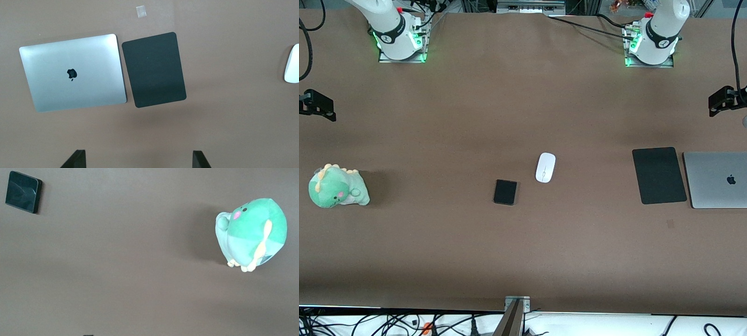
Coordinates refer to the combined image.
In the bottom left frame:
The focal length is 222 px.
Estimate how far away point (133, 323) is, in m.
0.616
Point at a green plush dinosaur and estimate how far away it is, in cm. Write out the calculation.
Position in the image: (255, 235)
Edge pixels: (242, 205), (264, 262)
Size in the image = √((264 - 242)² + (262 - 205)²) = 61 px
Physical size ≈ 10.9 cm
Distance from the camera = focal length × physical size / size in the image = 222 × 10.9 / 61 = 39.7 cm
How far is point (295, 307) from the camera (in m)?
0.582
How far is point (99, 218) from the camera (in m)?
0.556
